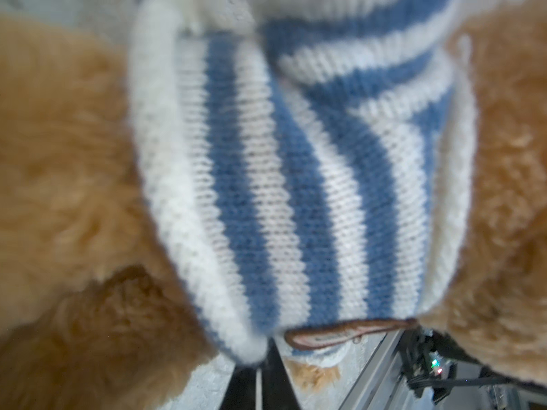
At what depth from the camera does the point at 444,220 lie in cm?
5.8

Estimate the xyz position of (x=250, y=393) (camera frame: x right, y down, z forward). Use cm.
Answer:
(-0.6, 4.9, 6.1)

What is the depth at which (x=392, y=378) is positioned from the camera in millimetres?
273

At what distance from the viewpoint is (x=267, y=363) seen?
0.230 ft

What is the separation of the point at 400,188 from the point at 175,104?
5.1 centimetres

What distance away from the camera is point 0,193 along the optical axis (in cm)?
4.0

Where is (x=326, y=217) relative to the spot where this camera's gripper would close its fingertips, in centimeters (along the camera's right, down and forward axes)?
(1.9, -5.3, -3.8)

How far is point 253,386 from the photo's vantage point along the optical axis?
0.064 meters

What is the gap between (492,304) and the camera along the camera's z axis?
0.064 meters

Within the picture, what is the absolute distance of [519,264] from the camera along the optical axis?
0.060m

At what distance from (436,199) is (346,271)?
0.087 feet

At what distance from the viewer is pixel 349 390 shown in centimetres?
21.7

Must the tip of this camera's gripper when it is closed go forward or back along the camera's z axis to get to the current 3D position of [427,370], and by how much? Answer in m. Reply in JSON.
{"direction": "forward", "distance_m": 0.217}

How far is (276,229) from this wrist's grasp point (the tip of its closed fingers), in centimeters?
6.4

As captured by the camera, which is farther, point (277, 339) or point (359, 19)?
point (277, 339)

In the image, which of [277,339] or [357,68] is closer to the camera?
[357,68]

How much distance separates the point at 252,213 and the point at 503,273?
0.215 feet

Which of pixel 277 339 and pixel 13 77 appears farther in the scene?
pixel 277 339

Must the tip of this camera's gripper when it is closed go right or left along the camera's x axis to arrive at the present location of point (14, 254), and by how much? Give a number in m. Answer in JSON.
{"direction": "left", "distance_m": 0.043}

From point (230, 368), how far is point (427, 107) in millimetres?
152

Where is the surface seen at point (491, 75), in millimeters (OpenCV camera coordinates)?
(52, -29, 61)

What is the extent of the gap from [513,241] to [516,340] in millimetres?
27

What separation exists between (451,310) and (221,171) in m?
0.077

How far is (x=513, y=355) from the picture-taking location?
0.218ft

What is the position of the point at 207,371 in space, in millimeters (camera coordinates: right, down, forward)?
(-38, 89, 124)
